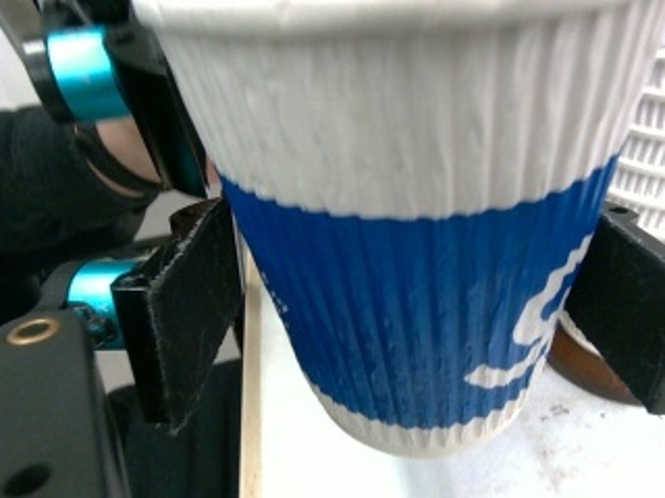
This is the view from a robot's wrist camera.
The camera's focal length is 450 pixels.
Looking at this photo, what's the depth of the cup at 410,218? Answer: 6.2 centimeters
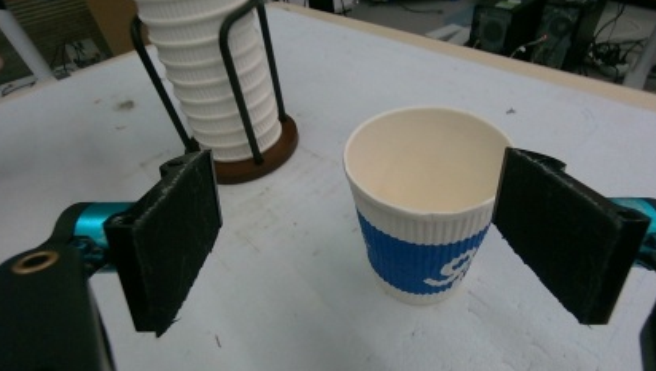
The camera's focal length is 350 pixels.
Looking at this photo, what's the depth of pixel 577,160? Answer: 26.9 centimeters
